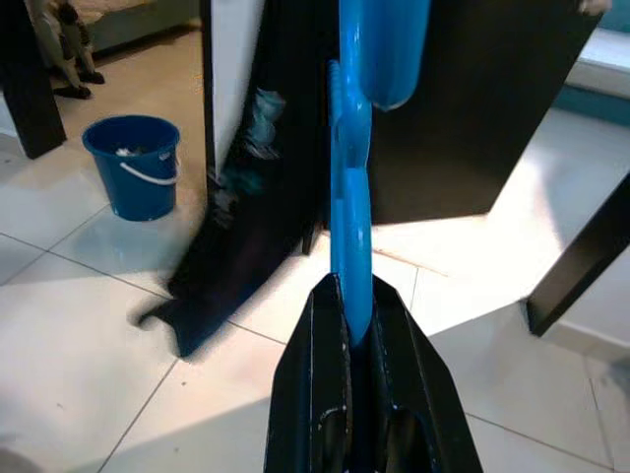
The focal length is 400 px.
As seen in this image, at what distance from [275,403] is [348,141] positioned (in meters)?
0.057

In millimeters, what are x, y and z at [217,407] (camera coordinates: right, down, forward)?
(-220, 425, 928)

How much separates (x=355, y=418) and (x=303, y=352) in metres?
0.015

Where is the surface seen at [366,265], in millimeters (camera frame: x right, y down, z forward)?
(12, 8, 84)

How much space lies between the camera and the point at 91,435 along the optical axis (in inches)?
33.21

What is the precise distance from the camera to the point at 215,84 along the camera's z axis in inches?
41.96

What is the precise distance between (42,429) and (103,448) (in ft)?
0.446

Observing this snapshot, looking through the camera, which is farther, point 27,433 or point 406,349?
point 27,433

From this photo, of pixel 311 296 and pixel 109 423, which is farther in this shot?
pixel 109 423

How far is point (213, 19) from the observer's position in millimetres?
964

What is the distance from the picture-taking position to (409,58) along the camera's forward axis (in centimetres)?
8.0

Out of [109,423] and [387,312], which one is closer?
[387,312]

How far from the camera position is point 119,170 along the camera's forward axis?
1181 millimetres

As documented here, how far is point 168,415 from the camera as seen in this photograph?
2.932ft

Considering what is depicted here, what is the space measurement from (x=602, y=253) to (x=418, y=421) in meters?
1.168

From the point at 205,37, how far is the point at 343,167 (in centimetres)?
104.4

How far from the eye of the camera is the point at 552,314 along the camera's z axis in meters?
1.101

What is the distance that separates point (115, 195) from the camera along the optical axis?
125.6 centimetres

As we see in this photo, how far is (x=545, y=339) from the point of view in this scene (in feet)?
3.721

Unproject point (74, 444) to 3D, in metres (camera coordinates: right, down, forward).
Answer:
(-0.494, 0.459, 0.829)
